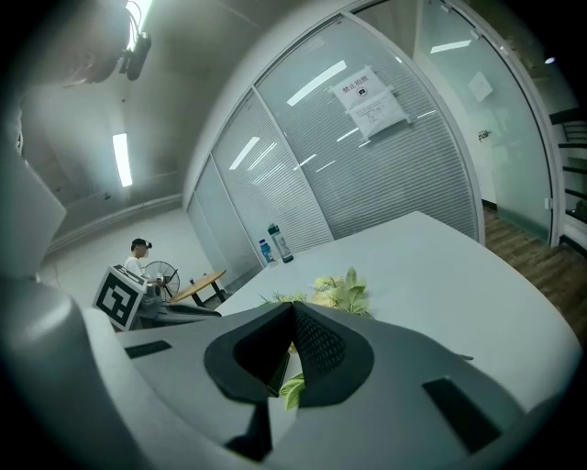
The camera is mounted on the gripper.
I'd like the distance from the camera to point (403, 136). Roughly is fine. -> 63 cm.
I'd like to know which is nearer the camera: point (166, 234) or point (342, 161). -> Point (342, 161).
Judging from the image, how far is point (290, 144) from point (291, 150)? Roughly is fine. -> 5 cm.
